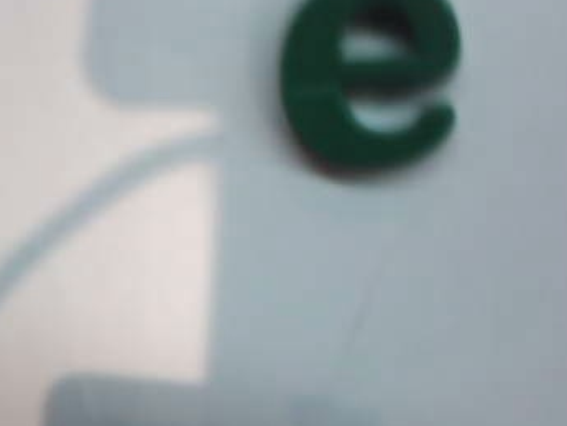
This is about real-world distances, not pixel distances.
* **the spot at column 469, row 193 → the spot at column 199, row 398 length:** 4.7 cm.
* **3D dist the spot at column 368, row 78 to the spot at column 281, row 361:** 4.0 cm.
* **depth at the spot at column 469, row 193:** 9.9 cm.
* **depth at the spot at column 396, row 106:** 9.8 cm.
